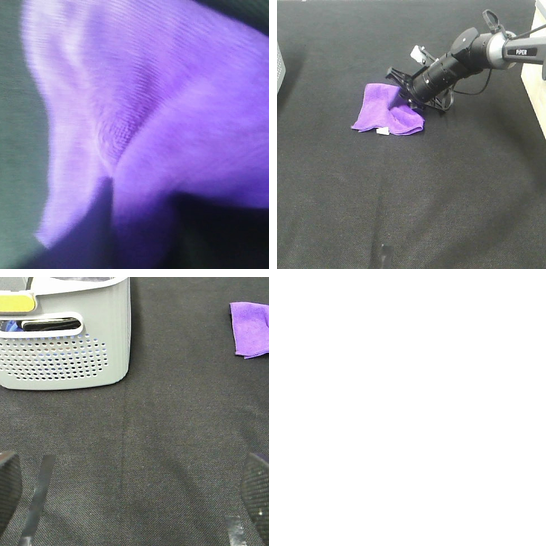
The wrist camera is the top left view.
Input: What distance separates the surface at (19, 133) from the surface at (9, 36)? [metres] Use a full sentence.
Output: Between the surface at (19, 133) and the surface at (9, 36), the distance is 0.042 metres.
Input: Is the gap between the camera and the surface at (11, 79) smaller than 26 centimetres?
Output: Yes
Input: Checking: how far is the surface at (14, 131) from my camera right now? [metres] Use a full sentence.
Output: Along the camera's viewing axis, the surface at (14, 131) is 0.157 metres out.
